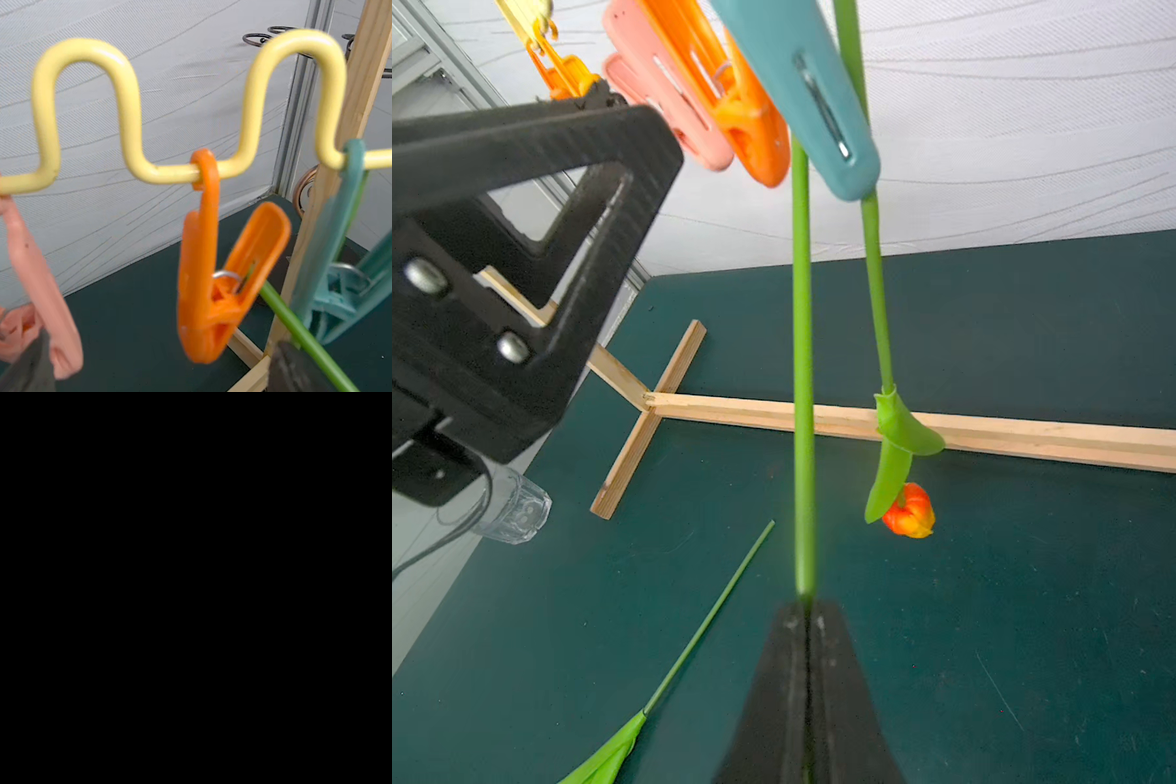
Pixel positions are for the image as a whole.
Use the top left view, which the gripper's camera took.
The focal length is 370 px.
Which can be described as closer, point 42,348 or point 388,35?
point 42,348

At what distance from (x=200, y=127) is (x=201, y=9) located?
0.568 feet

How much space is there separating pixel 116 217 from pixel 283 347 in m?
0.476

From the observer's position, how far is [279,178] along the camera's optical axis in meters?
0.800

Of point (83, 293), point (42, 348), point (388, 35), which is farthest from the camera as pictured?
point (83, 293)

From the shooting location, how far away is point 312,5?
627 mm

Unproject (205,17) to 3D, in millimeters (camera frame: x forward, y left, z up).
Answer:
(490, -11, 233)

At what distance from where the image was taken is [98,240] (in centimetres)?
54.8

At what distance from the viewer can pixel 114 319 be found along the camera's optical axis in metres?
0.501

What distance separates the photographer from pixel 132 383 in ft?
1.439

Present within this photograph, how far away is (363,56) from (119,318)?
0.408 m

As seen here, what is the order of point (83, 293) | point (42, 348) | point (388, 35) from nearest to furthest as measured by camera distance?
point (42, 348) → point (388, 35) → point (83, 293)

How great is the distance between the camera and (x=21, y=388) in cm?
7.6

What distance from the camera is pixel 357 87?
0.944 ft

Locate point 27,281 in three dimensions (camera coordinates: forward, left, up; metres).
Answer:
(0.123, 0.057, -0.027)

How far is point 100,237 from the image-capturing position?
0.550 metres

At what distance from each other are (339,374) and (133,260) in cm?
50.0

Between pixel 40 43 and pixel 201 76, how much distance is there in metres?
0.249

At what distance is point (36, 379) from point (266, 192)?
0.747 meters

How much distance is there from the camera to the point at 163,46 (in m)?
0.466

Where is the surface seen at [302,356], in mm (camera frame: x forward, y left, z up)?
(93, -24, -34)
